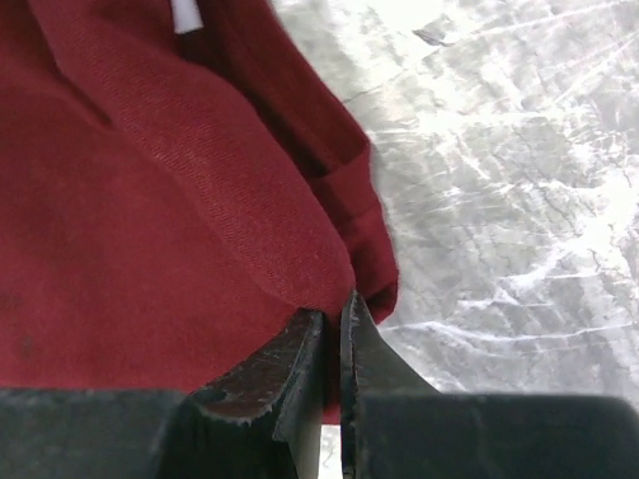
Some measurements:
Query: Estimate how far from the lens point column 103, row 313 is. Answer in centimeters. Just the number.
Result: 20.8
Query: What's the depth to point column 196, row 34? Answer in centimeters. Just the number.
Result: 17.6
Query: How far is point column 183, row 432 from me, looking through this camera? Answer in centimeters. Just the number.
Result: 3.4
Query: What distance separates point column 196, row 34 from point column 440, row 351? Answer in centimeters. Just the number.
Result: 14.9
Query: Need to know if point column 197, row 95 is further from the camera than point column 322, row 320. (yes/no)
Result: Yes.
